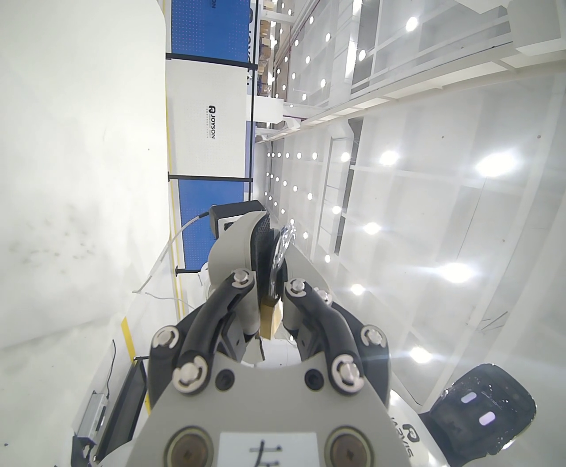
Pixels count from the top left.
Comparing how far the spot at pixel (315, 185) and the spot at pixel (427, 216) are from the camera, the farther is the spot at pixel (315, 185).
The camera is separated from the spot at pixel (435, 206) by three hundred fifty-seven centimetres.
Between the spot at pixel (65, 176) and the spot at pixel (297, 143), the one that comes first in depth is the spot at pixel (65, 176).
